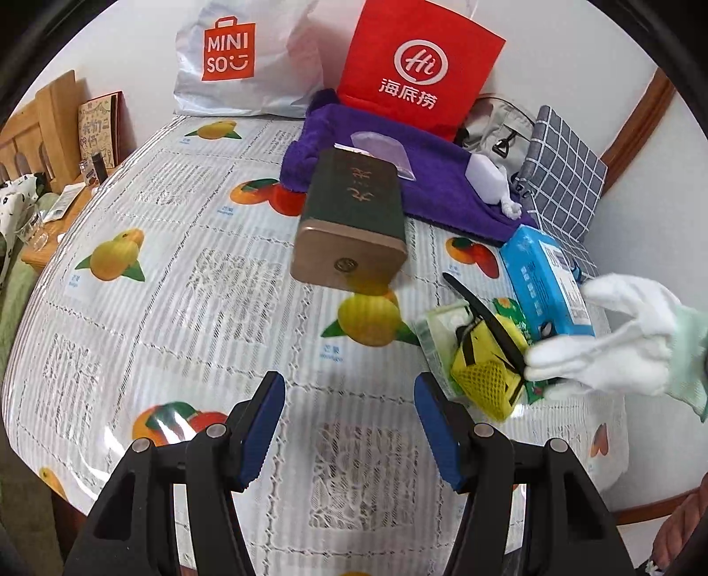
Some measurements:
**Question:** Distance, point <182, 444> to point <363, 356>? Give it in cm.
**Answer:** 15.1cm

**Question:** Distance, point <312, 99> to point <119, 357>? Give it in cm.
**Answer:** 43.3cm

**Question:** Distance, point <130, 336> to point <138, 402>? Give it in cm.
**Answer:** 5.2cm

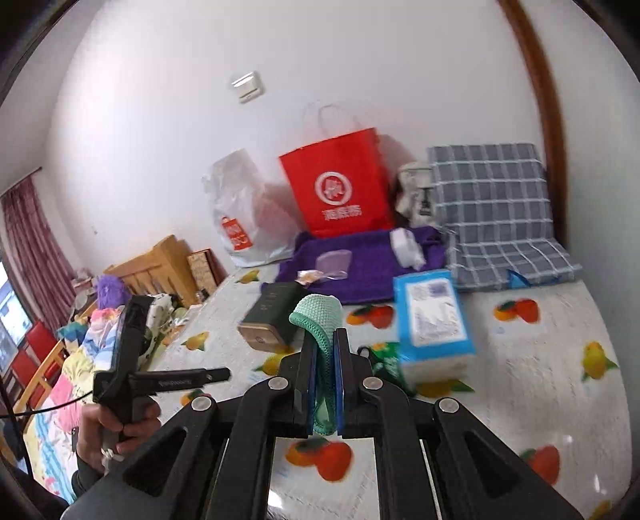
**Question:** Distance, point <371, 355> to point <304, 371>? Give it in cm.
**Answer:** 27.3cm

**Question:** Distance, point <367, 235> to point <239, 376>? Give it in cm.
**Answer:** 41.8cm

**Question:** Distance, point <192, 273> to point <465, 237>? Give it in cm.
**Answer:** 110.8cm

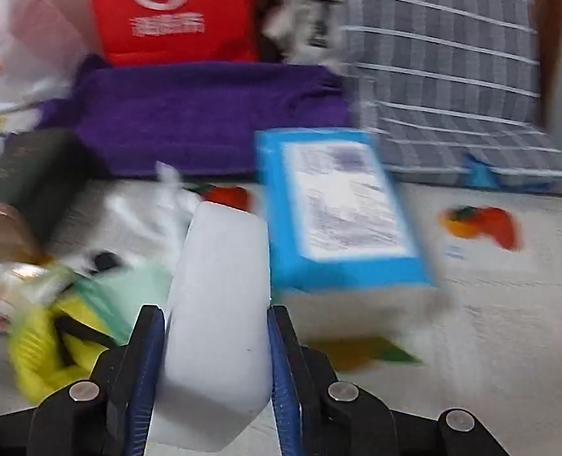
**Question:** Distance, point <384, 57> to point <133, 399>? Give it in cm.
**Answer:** 43.7cm

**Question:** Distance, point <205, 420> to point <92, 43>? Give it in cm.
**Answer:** 59.1cm

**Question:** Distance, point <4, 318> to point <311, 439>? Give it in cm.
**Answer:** 27.0cm

